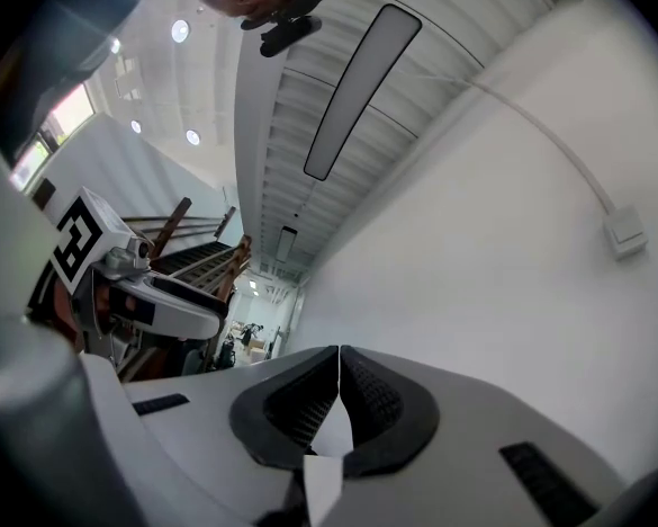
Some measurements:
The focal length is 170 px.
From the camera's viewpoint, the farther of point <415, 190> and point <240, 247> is point <240, 247>.
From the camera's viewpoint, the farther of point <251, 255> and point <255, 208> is point <251, 255>.
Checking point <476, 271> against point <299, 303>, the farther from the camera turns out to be point <299, 303>.
